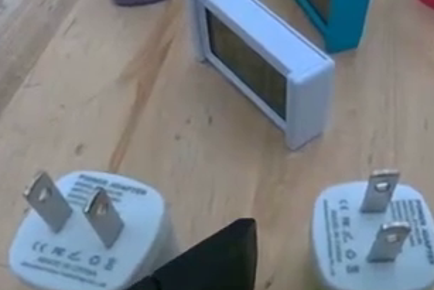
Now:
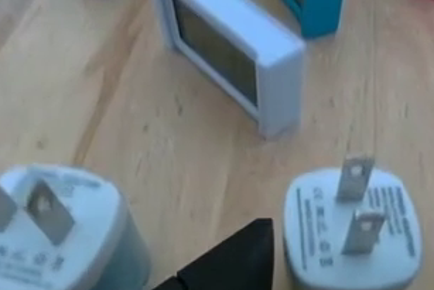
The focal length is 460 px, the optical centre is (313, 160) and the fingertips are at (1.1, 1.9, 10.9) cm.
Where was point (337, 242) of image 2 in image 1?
[362, 251]
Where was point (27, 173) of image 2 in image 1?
[80, 179]
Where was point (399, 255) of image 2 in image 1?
[420, 263]
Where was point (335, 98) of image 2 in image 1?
[357, 110]
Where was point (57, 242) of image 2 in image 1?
[109, 244]
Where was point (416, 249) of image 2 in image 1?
out of view
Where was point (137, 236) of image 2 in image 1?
[174, 240]
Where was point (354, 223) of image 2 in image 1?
[380, 235]
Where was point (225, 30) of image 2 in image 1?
[256, 45]
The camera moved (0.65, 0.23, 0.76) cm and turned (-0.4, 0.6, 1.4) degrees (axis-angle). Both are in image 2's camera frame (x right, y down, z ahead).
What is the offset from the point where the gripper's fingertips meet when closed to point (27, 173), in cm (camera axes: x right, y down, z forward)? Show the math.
Match in image 1: (80, 179)
Lens distortion: small
With the camera's turn undone = (80, 179) rotated by (0.4, -0.6, -1.4) degrees = (74, 182)
Shift in x = 74 - 27 = 47 px
Pixels from centre = 74 - 313 = -239 px
Depth = (focal length × move right - pixels from centre × move ahead) / shift = (460 × 0.65 - (-239) × 0.76) / 47 = (299 - (-181.64)) / 47 = 480.64 / 47 = 10.2 cm
Right of the camera = (x - centre x) × depth / focal length = (27 - 313) × 10.2 / 460 = -6.3 cm
Down from the camera = (y - centre y) × depth / focal length = (173 - 160) × 10.2 / 460 = 0.3 cm
Offset = (right, down, depth) - fingertips = (-6.3, 0.3, 10.2) - (1.1, 1.9, 10.9) = (-7.4, -1.6, -0.7) cm
Between the fingers? no
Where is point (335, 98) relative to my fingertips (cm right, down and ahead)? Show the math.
Match in image 1: (357, 110)
Lens distortion: small
With the camera's turn undone = (357, 110) rotated by (0.4, -0.6, -1.4) degrees = (351, 106)
Shift in x = 351 - 335 = 16 px
Pixels from centre = 351 - 313 = 38 px
Depth = (focal length × move right - pixels from centre × move ahead) / shift = (460 × 0.65 - 38 × 0.76) / 16 = (299 - 28.88) / 16 = 270.12 / 16 = 16.9 cm
Right of the camera = (x - centre x) × depth / focal length = (335 - 313) × 16.9 / 460 = 0.8 cm
Down from the camera = (y - centre y) × depth / focal length = (98 - 160) × 16.9 / 460 = -2.3 cm
Offset = (right, down, depth) - fingertips = (0.8, -2.3, 16.9) - (1.1, 1.9, 10.9) = (-0.3, -4.2, 6.0) cm
Between the fingers? no
